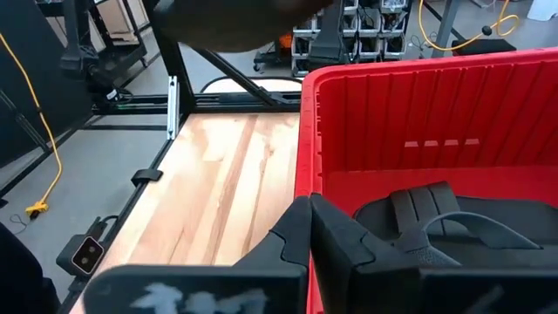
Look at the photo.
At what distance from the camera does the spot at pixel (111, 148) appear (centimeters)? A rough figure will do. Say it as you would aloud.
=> two hundred seven centimetres
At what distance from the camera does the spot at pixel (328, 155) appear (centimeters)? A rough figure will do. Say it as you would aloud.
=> forty-nine centimetres
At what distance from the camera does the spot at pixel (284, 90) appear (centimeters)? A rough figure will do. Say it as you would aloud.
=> seventy-six centimetres
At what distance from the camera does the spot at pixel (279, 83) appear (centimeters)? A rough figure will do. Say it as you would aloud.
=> eighty centimetres
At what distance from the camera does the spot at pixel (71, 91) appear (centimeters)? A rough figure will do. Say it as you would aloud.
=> two hundred twenty-six centimetres
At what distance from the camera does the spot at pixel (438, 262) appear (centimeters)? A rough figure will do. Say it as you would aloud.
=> twenty-seven centimetres
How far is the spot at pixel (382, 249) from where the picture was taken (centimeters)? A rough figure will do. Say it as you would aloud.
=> six centimetres
